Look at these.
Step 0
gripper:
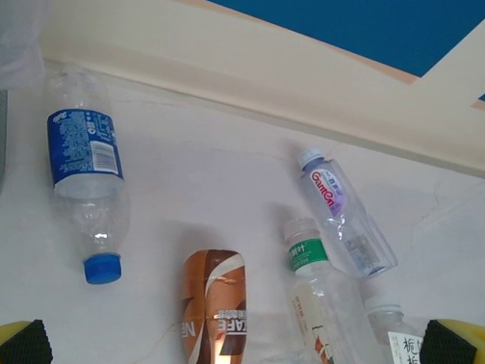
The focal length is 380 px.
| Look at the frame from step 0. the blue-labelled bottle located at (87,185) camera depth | 344 millimetres |
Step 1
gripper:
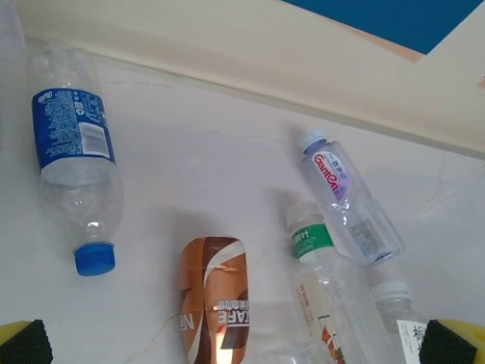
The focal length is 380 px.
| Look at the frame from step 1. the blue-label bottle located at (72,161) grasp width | 63 millimetres |
